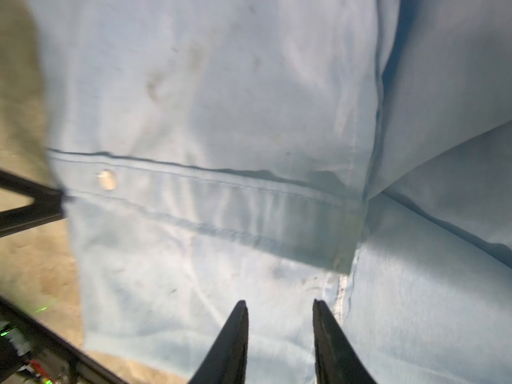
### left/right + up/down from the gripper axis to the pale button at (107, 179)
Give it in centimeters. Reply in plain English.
To line the gripper up with the pale button at (107, 179) in its own frame, it should move 10.5 centimeters to the left and 3.2 centimeters up.

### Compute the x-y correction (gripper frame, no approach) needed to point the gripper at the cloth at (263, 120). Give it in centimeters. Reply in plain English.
To line the gripper up with the cloth at (263, 120) in its own frame, it should move 0.6 centimeters to the left and 6.8 centimeters up.

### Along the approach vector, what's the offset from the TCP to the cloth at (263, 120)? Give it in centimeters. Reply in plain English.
Moving straight along its axis, the tool tip reaches the level of the cloth at (263, 120) after 4.4 centimeters.

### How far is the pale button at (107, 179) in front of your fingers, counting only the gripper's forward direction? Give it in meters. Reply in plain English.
The gripper's remaining advance to be level with the pale button at (107, 179) is 0.062 meters.

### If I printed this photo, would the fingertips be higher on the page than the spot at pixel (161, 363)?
Yes.

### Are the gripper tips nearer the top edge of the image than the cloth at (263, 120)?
No.

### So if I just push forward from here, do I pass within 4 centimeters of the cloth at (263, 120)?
no

